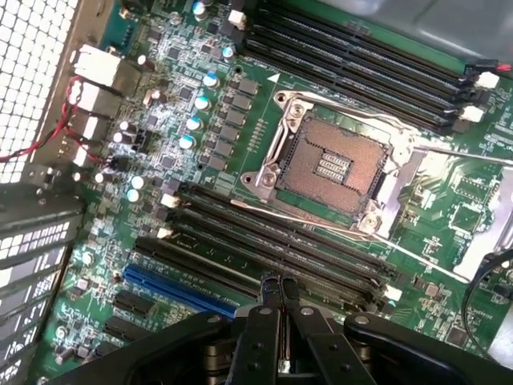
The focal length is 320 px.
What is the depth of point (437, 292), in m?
0.203
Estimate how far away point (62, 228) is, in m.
0.197
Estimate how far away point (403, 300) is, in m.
0.207
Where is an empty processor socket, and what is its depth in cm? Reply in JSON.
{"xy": [332, 164], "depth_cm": 20.1}
